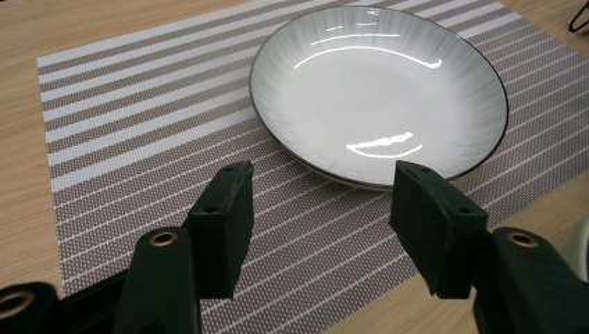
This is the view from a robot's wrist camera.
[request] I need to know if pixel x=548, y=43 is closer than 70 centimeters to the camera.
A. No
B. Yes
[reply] B.
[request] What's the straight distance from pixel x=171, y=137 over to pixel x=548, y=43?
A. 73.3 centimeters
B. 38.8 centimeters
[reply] B.
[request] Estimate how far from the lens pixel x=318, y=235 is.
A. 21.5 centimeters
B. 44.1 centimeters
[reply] A.
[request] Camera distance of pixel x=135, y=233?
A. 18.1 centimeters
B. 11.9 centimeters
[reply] A.
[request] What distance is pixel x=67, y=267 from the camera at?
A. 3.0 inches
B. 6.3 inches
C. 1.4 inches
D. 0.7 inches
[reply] B.
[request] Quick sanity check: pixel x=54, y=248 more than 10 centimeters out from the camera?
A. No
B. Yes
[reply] B.
